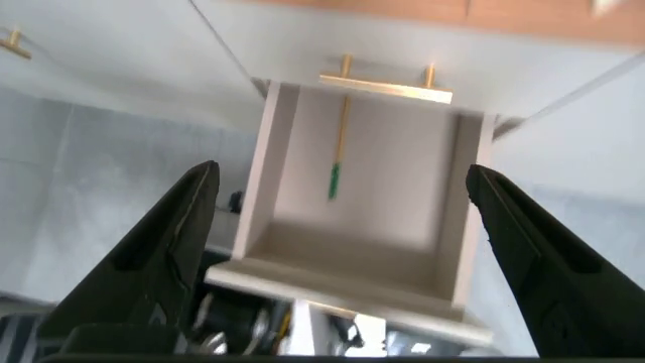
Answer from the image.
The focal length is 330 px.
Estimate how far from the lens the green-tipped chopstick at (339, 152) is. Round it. That's 65cm.
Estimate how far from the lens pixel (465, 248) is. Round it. That's 49cm.
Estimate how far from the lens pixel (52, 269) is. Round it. That's 110cm.
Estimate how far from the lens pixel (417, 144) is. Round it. That's 64cm.
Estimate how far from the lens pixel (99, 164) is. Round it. That's 110cm.
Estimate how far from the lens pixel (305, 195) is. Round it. That's 66cm.
